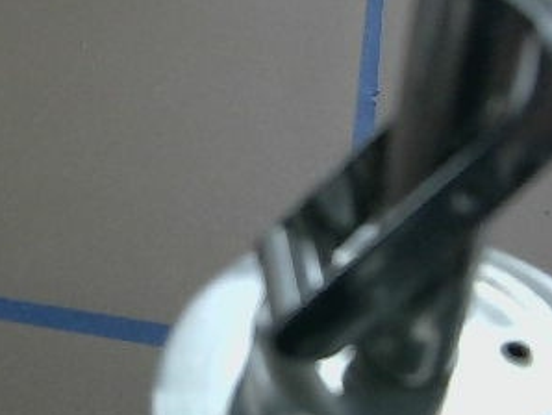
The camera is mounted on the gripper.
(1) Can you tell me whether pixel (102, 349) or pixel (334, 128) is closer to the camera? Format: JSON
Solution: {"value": "pixel (102, 349)"}
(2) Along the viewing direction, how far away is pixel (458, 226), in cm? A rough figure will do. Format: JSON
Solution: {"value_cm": 16}
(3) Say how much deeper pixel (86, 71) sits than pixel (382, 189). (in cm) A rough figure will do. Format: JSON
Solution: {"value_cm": 26}
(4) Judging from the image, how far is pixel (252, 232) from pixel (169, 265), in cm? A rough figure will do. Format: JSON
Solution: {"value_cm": 4}
